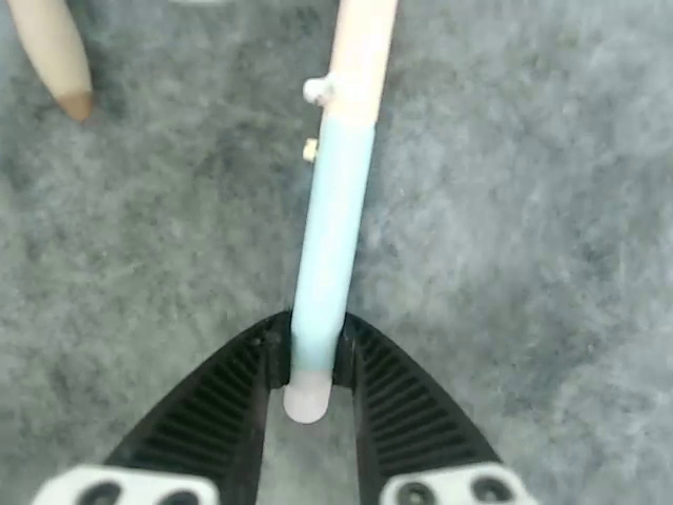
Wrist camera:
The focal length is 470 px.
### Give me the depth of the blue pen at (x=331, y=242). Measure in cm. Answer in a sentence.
The blue pen at (x=331, y=242) has a depth from the camera of 10.5 centimetres.

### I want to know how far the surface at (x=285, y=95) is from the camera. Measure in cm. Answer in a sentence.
The estimated depth of the surface at (x=285, y=95) from the camera is 11.0 centimetres.

